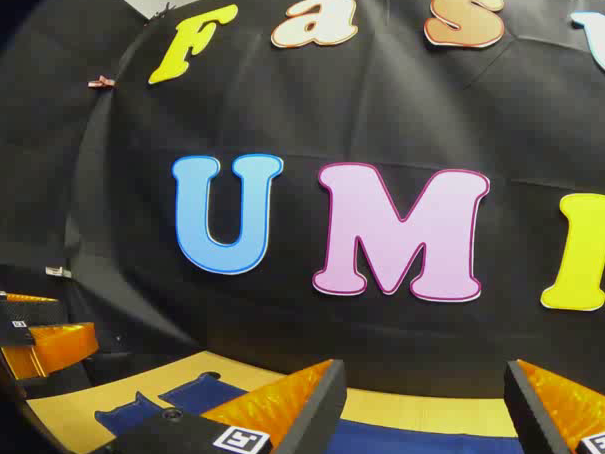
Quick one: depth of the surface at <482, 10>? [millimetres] 535
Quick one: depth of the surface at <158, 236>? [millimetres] 789
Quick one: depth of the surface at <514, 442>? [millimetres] 371
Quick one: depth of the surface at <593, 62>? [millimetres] 413
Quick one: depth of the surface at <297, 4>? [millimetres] 729
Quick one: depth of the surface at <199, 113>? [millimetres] 755
